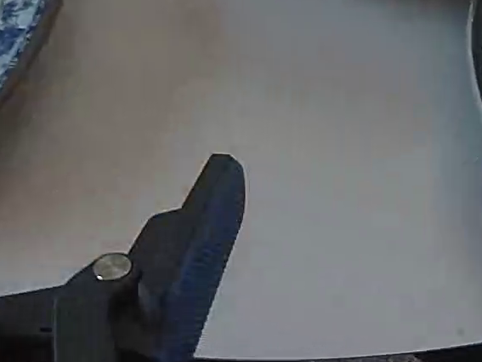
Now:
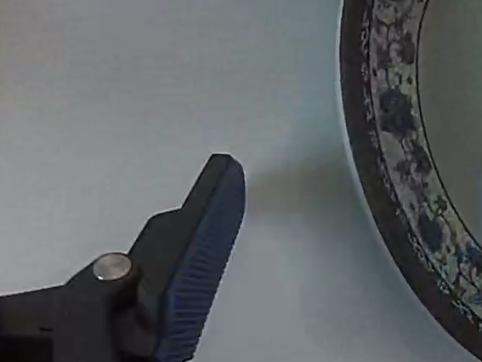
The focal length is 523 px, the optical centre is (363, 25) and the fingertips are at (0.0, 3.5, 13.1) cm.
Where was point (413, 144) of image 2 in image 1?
out of view
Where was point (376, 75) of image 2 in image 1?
out of view
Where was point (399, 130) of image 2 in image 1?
out of view
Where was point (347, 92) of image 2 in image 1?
[480, 89]
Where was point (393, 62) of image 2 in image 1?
out of view
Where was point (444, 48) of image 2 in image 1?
out of view
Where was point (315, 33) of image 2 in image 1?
[444, 60]
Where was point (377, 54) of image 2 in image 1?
out of view
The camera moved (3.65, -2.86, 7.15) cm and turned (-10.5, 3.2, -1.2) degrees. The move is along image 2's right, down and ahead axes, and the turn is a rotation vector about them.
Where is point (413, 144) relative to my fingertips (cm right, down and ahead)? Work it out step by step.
In image 1: out of view, so can't triangulate
Depth ≈ 13.7 cm
Right of the camera = (x - centre x) × depth / focal length = (413 - 363) × 13.7 / 523 = 1.3 cm
Down from the camera = (y - centre y) × depth / focal length = (144 - 25) × 13.7 / 523 = 3.1 cm
Offset = (right, down, depth) - fingertips = (1.3, 3.1, 13.7) - (0.0, 3.5, 13.1) = (1.3, -0.4, 0.6) cm
Would the fingertips close on that exact spot? maybe
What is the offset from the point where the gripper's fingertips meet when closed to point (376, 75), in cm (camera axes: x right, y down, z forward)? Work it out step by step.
In image 1: out of view, so can't triangulate
Depth ≈ 13.2 cm
Right of the camera = (x - centre x) × depth / focal length = (376 - 363) × 13.2 / 523 = 0.3 cm
Down from the camera = (y - centre y) × depth / focal length = (75 - 25) × 13.2 / 523 = 1.3 cm
Offset = (right, down, depth) - fingertips = (0.3, 1.3, 13.2) - (0.0, 3.5, 13.1) = (0.3, -2.2, 0.1) cm
Would the fingertips close on that exact spot? no
